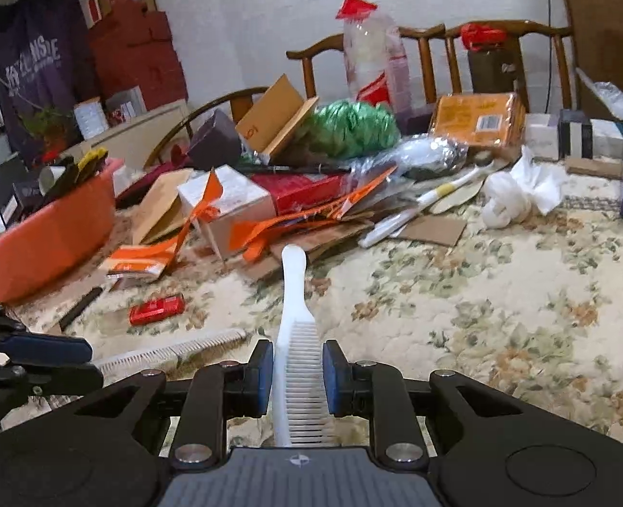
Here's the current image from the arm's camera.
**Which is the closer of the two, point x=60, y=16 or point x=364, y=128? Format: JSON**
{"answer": "point x=364, y=128"}

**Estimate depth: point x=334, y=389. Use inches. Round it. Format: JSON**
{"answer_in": 4}

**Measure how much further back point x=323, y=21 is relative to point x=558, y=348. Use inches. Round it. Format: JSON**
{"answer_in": 43}

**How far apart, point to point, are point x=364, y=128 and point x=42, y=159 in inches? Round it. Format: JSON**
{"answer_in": 64}

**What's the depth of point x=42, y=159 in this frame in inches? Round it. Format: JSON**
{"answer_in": 50}

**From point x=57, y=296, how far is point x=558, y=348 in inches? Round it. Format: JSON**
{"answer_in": 19}

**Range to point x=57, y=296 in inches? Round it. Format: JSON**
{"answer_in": 14}

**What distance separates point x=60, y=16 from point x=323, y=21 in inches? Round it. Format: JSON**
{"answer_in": 60}

